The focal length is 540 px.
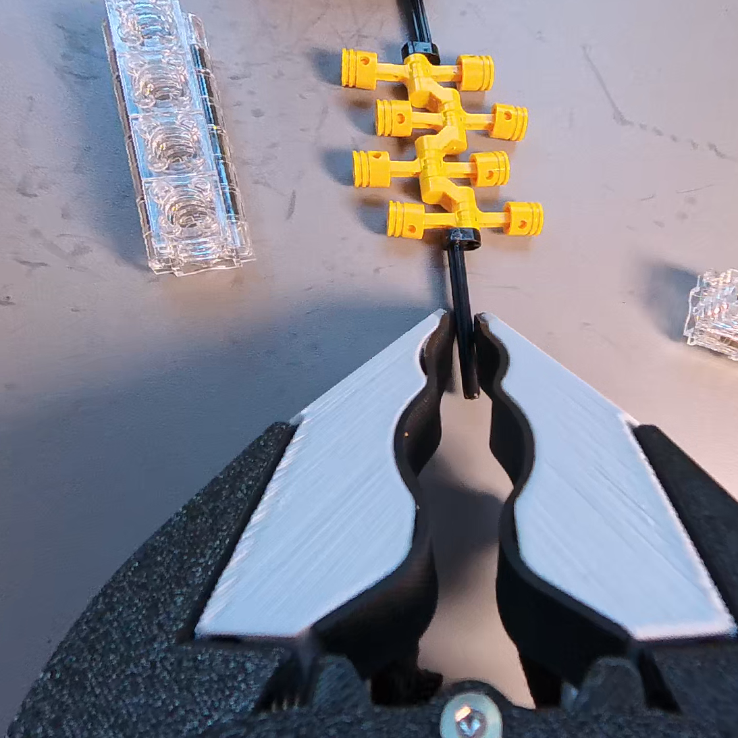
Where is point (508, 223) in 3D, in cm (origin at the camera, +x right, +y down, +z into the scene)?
(4.2, -4.2, 15.4)

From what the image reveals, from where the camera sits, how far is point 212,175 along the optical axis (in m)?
0.141

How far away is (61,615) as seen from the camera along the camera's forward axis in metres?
0.136

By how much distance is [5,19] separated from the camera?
163mm

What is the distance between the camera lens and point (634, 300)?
15.9 cm

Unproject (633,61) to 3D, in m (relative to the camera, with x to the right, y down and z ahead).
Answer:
(0.093, -0.107, 0.176)

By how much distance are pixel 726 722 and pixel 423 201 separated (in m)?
0.142

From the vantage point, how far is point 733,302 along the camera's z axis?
0.460 ft

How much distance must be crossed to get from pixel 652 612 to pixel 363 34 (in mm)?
175

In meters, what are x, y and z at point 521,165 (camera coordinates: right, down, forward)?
(0.049, -0.064, 0.166)

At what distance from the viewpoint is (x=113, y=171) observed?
157 millimetres

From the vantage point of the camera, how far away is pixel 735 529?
0.223ft

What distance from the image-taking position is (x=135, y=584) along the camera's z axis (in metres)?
0.075

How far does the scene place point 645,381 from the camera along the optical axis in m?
0.154
